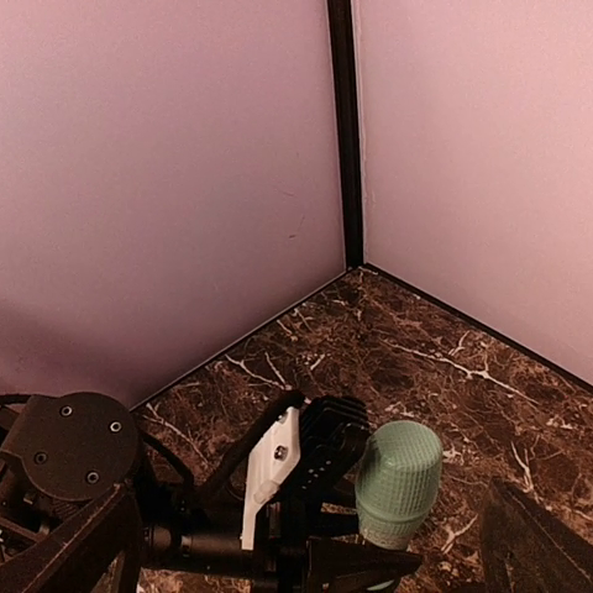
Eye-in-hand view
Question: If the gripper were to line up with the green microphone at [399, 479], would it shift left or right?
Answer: Right.

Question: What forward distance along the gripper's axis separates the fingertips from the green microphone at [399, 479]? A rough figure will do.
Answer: About 3 inches.

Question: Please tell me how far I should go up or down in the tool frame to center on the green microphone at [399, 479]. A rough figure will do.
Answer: 3 inches down.

